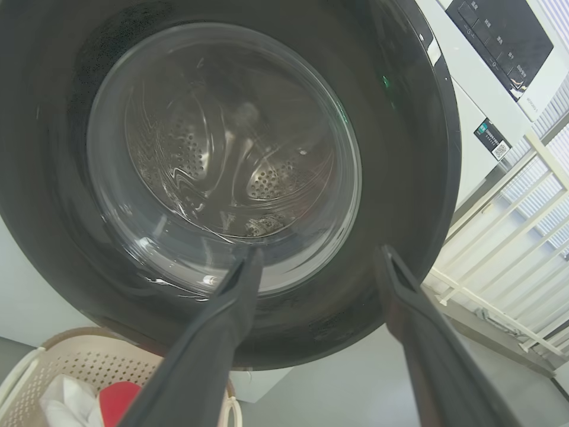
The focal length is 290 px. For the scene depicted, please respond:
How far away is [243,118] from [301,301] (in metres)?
0.25

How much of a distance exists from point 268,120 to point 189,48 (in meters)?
0.11

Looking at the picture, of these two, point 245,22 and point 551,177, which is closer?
point 245,22

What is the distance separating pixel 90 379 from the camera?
48.3 cm

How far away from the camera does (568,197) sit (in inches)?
49.67

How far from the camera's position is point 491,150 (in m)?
0.35

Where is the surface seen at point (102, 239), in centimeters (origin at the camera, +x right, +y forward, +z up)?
(-22.4, 37.8, -3.2)

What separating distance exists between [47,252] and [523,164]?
164.1 cm

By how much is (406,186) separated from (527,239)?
159.5cm

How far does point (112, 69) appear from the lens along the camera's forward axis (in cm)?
30.4

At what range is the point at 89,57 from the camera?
11.18 inches

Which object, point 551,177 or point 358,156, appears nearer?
point 358,156

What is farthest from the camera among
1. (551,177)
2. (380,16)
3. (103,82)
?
(551,177)

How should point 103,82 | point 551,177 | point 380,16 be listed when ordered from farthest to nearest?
point 551,177, point 103,82, point 380,16

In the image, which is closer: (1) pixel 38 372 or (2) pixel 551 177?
(1) pixel 38 372

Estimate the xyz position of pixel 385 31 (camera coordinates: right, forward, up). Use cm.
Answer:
(8.4, 22.7, 15.3)

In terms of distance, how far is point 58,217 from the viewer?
0.35 m

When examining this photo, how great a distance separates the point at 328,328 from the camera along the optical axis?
0.37 m

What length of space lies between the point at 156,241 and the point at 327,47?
32.9 cm

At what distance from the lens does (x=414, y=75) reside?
24.4 cm

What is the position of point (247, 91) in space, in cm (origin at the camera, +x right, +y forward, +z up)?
(-4.3, 33.8, 14.2)

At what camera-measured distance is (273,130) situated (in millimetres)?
365
